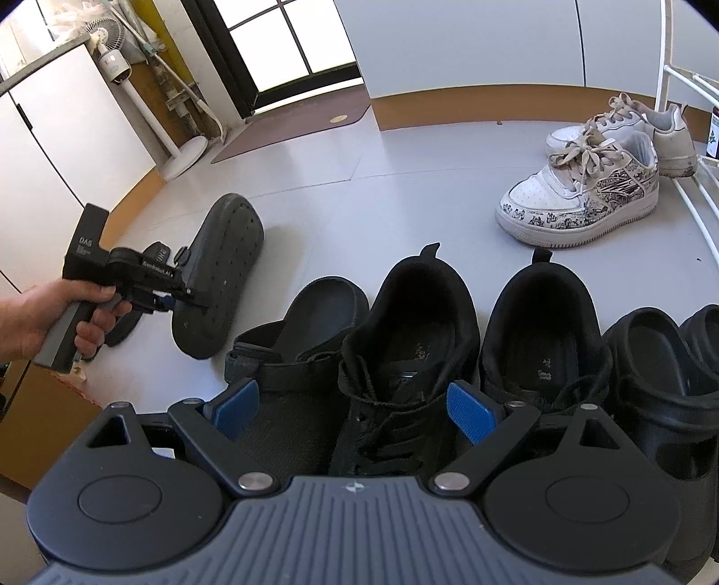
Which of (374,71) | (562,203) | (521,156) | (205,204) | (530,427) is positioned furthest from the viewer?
(205,204)

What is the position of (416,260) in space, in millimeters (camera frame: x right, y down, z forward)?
(52, -36, 268)

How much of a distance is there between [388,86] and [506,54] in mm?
266

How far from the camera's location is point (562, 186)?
32.3 centimetres

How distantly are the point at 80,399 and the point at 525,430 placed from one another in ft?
1.83

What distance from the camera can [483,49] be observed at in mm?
477

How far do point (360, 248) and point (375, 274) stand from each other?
0.06 metres

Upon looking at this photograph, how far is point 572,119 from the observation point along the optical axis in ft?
1.72

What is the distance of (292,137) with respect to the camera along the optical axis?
0.85 metres

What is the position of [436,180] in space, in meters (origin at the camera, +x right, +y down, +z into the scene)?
(0.136, -0.203, 0.504)

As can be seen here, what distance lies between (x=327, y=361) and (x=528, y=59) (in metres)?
0.69

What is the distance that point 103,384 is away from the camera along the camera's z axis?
45.3 cm

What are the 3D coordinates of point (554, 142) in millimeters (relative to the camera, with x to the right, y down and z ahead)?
(327, -264, 418)

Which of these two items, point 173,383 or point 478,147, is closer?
point 173,383

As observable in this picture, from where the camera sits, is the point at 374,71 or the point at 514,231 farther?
the point at 374,71

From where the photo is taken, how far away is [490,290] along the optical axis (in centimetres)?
34.6

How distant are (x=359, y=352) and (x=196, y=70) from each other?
145.3cm

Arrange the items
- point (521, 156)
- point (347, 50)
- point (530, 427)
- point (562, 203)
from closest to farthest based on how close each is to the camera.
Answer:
1. point (530, 427)
2. point (562, 203)
3. point (521, 156)
4. point (347, 50)

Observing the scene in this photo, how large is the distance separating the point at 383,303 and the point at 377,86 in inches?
22.47

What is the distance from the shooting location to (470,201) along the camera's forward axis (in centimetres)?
44.8

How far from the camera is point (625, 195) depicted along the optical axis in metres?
0.29

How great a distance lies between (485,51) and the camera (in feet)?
1.57

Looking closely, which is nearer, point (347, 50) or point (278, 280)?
point (278, 280)
